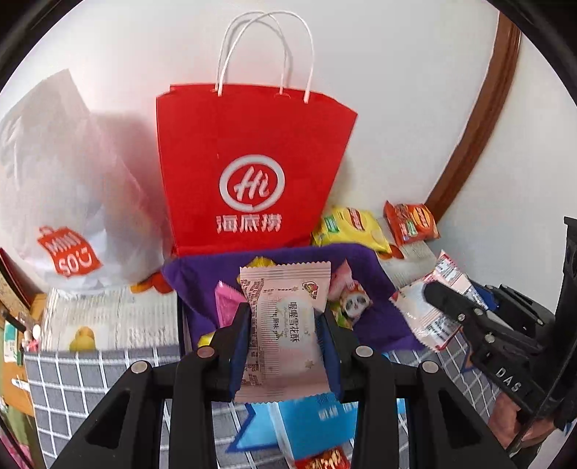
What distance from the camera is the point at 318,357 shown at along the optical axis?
0.326 ft

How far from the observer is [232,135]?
0.226 meters

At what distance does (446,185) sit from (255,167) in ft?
1.912

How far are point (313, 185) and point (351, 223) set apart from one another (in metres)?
0.185

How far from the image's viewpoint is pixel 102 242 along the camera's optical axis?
0.205 meters

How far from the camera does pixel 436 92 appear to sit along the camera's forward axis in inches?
13.43

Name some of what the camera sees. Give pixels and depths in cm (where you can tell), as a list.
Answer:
- panda-faced packet [351, 303]: 31.0 cm
- purple bin [375, 268]: 38.4 cm
- pale pink snack packet [284, 327]: 10.5 cm
- white plastic bag [68, 195]

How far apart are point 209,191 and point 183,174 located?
0.137ft

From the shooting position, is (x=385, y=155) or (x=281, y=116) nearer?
(x=281, y=116)

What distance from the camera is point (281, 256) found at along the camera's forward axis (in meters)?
0.369

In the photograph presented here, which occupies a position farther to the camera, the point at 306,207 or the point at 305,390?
the point at 306,207

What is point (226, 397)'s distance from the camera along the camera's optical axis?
0.059 meters

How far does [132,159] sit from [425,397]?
40.2 centimetres

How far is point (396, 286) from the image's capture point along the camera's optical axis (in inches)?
15.74

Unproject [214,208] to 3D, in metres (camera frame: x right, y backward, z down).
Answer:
(-0.099, -0.291, -0.036)

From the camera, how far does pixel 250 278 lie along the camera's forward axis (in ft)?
0.405

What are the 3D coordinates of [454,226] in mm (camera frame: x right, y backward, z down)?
(513, -557, -35)

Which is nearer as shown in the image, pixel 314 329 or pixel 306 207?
pixel 314 329
